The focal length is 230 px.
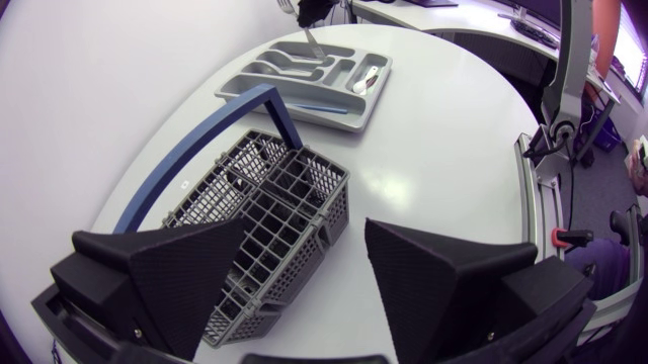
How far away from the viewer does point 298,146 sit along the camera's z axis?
0.820 feet

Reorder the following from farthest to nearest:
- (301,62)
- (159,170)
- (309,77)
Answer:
(301,62), (309,77), (159,170)

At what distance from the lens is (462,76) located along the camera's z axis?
0.492 meters

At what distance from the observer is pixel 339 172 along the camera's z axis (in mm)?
232

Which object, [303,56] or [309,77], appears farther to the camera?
[303,56]

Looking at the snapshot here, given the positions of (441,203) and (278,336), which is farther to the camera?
(441,203)

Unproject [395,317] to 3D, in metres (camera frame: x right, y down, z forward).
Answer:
(0.029, 0.055, 0.066)

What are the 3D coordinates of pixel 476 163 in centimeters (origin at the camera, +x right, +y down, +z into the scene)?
(28.9, -0.3, 33.6)

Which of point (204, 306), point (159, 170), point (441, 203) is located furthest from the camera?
point (441, 203)

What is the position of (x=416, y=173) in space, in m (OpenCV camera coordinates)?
(0.166, 0.014, 0.346)

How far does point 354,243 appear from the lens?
0.977 feet

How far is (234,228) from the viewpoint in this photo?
3.52 inches

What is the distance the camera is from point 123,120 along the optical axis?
0.449 metres

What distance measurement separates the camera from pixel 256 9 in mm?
789

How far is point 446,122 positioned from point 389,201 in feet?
0.721

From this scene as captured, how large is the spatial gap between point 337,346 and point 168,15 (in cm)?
84.2

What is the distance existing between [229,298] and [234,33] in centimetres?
87.1

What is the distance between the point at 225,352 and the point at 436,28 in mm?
1131

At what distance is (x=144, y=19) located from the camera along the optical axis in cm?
39.8

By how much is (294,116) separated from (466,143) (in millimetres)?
342

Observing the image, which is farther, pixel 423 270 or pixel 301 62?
pixel 301 62

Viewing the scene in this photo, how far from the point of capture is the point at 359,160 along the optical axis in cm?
38.0

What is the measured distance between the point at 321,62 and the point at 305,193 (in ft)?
1.424
